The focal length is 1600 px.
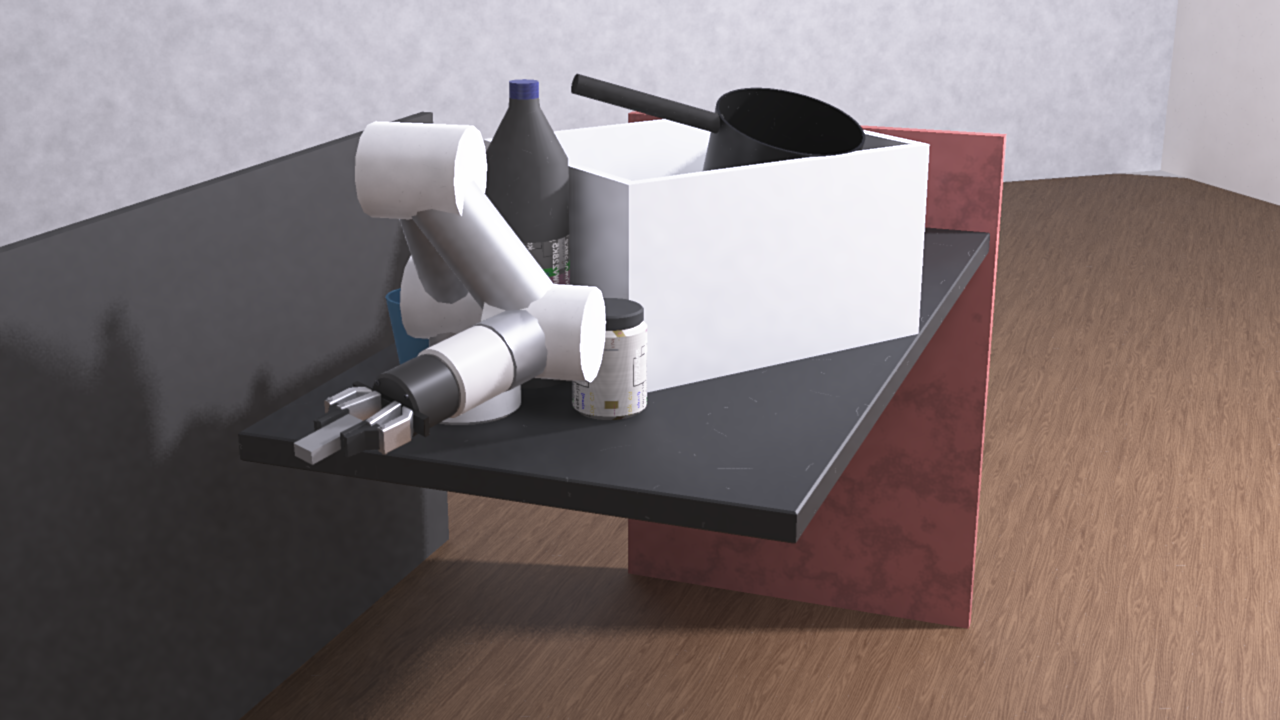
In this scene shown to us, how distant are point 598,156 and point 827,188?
12.11 inches

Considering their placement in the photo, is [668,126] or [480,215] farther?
[668,126]

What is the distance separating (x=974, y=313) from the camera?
236.9 cm

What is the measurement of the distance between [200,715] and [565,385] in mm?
848

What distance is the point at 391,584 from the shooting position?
2650 millimetres

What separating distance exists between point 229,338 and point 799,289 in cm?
82.6

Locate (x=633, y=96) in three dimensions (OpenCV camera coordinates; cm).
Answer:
(-0.7, -28.1, 170.6)

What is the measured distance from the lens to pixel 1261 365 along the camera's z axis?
12.445 ft

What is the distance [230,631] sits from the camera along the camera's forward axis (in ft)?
7.25

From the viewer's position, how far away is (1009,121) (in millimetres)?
5775

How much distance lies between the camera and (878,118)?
5595mm

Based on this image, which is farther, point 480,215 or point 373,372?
point 373,372

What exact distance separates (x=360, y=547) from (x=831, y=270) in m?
1.10

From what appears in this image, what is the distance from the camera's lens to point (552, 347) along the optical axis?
1415 mm

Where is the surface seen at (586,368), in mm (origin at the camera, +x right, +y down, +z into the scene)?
(-48, 8, 1434)

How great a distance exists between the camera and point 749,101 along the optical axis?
72.29 inches
